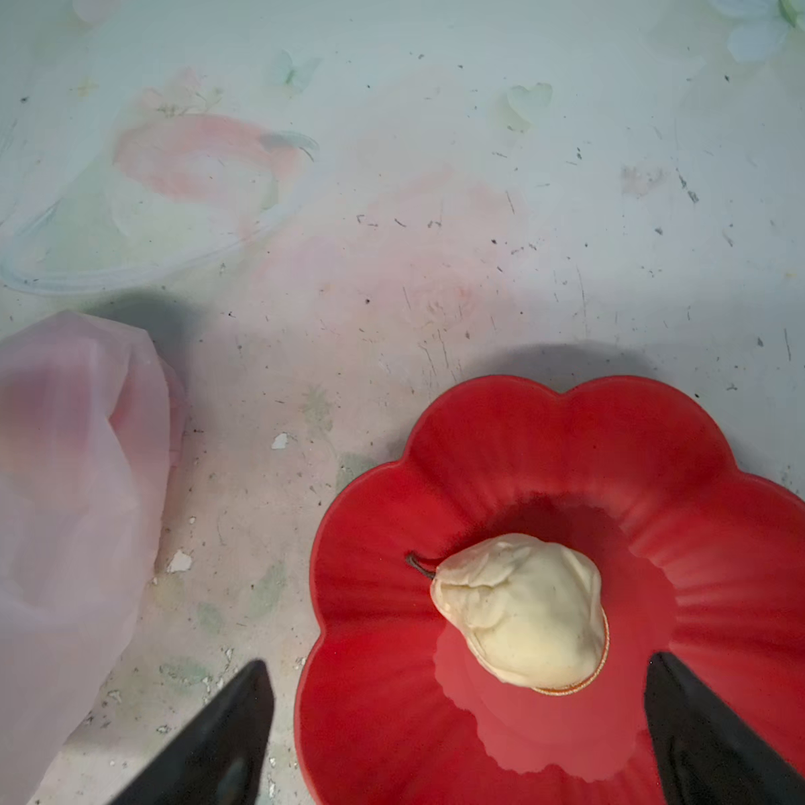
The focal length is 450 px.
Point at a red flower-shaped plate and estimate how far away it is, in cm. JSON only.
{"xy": [601, 467], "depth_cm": 25.2}
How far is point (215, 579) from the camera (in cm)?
28.6
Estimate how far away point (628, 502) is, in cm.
25.1
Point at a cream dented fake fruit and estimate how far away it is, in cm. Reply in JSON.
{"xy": [516, 591], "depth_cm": 20.3}
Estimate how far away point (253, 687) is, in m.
0.084
